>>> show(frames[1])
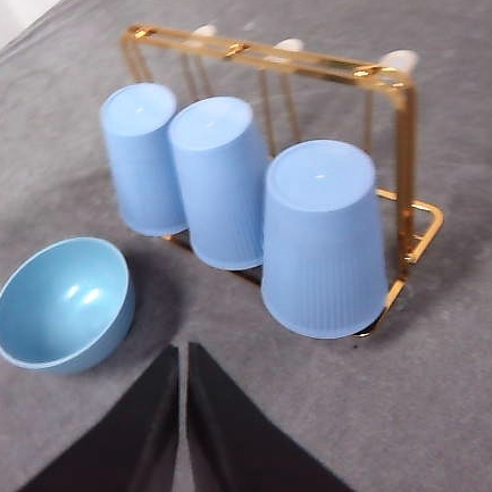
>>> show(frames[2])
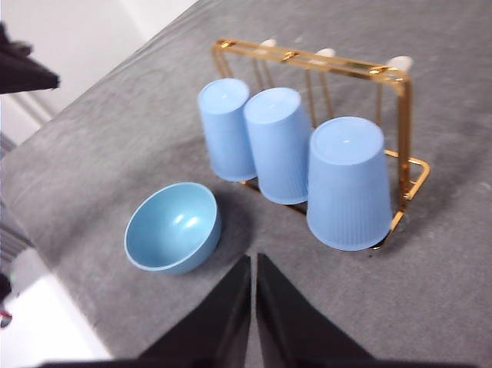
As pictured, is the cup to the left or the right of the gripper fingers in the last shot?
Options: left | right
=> right
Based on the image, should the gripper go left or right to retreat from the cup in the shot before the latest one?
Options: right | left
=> left
